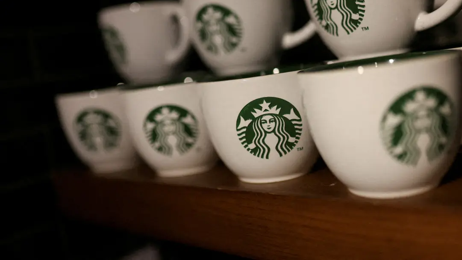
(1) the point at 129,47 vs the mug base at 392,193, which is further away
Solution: The point at 129,47
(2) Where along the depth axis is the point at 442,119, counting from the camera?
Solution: 16.7 inches
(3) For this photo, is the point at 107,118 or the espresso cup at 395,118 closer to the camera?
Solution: The espresso cup at 395,118
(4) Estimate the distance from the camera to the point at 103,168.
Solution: 25.8 inches
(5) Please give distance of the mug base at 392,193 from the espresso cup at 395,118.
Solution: 1.8 inches
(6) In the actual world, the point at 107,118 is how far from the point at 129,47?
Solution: 2.5 inches
